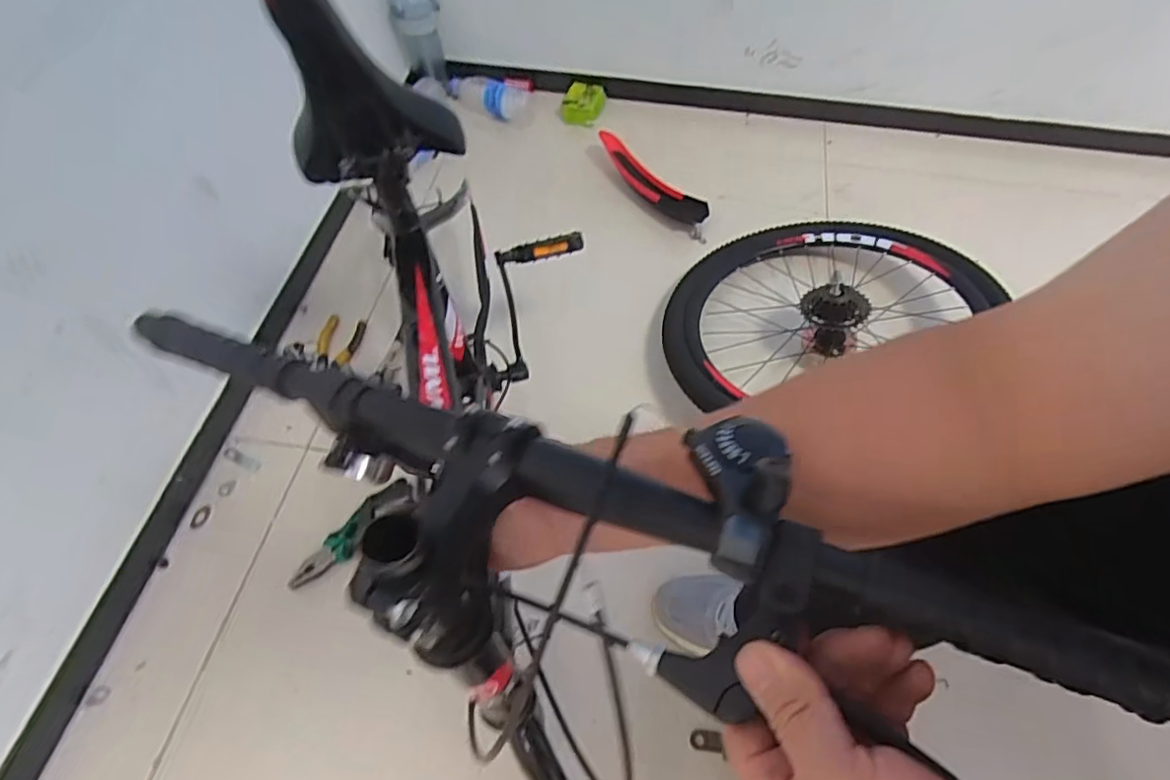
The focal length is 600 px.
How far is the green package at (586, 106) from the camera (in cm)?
128.9
